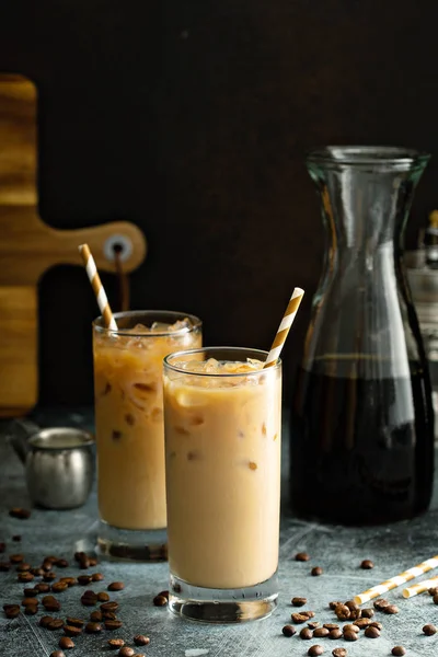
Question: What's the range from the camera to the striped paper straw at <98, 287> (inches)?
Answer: Roughly 39.9 inches from the viewpoint.

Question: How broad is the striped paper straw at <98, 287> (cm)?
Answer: About 0.6 centimeters, judging by the image.

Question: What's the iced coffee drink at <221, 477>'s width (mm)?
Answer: Somewhere near 63 millimeters.

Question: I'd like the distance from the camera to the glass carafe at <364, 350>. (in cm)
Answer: About 107.8 centimeters from the camera.

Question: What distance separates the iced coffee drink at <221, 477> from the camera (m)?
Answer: The depth is 0.945 meters.

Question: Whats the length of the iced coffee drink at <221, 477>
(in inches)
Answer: Probably 6.0 inches.

